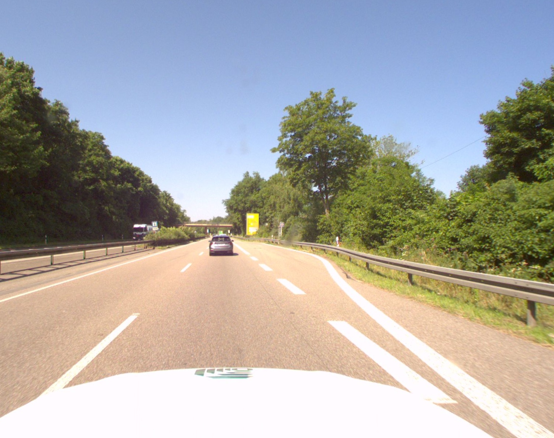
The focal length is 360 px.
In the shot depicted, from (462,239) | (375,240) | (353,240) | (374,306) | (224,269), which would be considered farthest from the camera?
(353,240)

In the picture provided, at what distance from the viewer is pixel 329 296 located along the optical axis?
8.91m

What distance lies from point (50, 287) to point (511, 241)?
475 inches

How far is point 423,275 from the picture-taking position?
940 centimetres

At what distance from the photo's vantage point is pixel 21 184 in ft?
132

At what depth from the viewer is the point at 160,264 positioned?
17857 mm

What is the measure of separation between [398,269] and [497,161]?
19.7 m

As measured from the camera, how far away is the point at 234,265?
56.2ft

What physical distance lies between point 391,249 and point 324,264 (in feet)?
12.3

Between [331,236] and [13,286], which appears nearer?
[13,286]

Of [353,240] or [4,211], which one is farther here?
[4,211]

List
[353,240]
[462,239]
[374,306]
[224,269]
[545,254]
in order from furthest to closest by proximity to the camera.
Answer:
[353,240] > [224,269] > [462,239] > [545,254] > [374,306]

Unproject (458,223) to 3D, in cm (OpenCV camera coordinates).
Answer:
(517, 17, 1159)

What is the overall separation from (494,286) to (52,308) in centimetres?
856

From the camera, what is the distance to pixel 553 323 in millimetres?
6532

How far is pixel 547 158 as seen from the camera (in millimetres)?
25010

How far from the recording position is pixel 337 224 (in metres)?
27.8

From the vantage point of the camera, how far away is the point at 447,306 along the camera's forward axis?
25.6ft

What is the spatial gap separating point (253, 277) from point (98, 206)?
200 ft

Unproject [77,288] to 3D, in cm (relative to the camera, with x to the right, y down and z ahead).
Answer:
(-576, 198, 942)

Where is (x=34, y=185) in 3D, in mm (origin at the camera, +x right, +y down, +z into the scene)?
(-36959, -5054, 49349)

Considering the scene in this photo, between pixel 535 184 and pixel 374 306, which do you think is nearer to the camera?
pixel 374 306

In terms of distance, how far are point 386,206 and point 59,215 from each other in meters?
48.0
